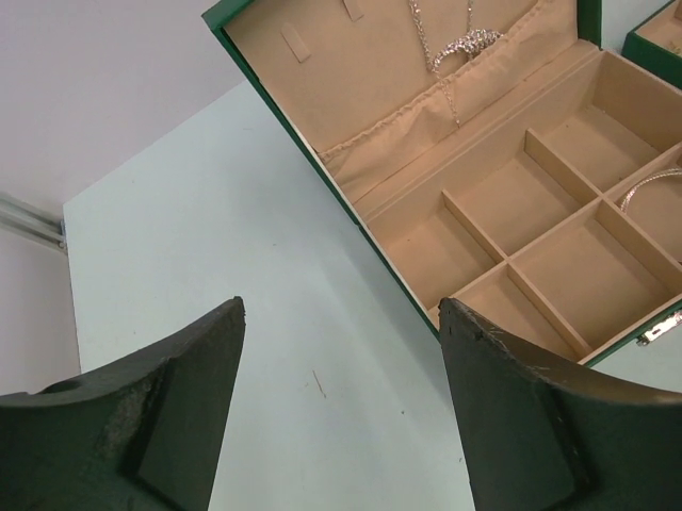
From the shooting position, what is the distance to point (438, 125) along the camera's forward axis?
311 millimetres

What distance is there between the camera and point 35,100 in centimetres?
44.8

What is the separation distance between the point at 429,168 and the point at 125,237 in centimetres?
38.1

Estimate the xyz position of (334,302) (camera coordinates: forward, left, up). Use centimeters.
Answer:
(37.5, 1.1, -4.3)

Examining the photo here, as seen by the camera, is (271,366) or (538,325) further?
(271,366)

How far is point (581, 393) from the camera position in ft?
0.21

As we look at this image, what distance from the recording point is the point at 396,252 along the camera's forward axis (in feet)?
1.21

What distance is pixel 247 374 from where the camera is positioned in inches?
14.89

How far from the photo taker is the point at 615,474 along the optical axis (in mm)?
57

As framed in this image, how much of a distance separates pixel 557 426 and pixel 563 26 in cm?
33.3

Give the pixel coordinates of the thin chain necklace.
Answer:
(464,45)

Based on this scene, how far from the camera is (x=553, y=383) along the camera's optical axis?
0.239 ft

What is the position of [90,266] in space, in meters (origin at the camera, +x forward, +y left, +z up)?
(0.502, 0.316, -0.015)

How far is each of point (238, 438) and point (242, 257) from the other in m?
0.17

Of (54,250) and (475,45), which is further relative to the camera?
(54,250)

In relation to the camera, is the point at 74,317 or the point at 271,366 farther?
the point at 74,317

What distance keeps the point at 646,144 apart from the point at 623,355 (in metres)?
0.17

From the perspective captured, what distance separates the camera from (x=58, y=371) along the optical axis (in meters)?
0.47

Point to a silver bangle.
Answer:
(650, 186)
